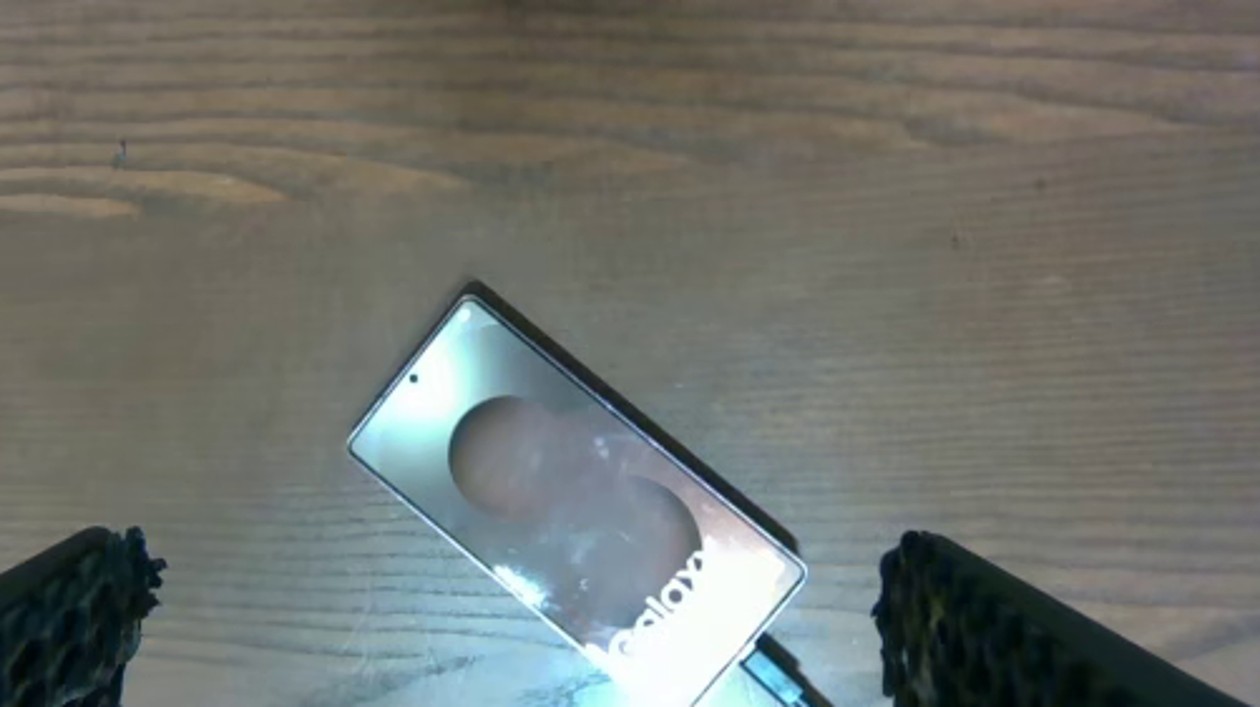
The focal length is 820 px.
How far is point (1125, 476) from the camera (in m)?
0.298
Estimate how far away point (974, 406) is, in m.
0.302
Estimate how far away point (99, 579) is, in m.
0.093
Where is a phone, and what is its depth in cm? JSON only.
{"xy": [521, 459], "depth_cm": 30.3}
